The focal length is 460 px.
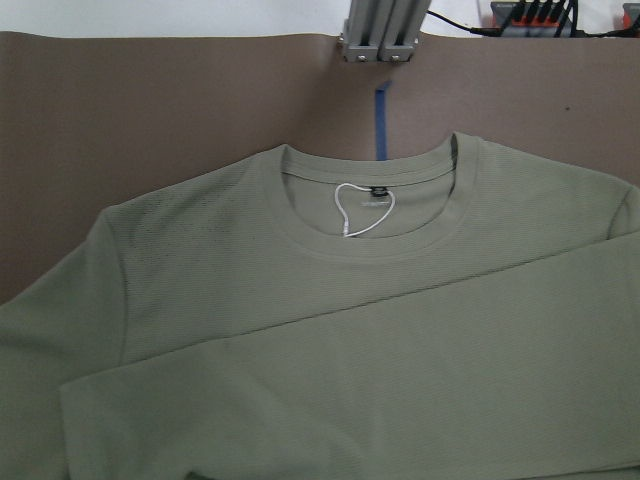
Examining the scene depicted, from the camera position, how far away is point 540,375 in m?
0.397

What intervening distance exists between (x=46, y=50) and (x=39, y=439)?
34.9cm

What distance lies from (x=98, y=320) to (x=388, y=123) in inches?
12.33

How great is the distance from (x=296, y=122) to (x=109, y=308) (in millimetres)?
234

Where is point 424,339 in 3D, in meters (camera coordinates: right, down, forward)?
(0.089, 0.087, 0.398)

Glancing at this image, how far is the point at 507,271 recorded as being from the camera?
0.415 metres

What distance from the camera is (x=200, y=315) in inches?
15.51

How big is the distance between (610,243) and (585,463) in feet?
0.634

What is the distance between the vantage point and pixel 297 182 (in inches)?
16.70

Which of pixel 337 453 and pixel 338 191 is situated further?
pixel 338 191

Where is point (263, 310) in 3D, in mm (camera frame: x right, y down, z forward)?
(-50, 62, 398)

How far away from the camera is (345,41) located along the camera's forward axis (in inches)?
16.93

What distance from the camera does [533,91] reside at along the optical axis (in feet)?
1.496

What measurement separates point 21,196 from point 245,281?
21.3 cm

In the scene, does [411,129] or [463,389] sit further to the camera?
[411,129]

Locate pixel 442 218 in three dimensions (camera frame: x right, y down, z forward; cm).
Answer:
(11.1, -1.8, 42.4)

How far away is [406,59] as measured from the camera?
0.448 m

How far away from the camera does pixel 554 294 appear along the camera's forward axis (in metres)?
0.413

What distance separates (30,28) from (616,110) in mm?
651

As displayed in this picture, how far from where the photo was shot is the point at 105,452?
364 millimetres
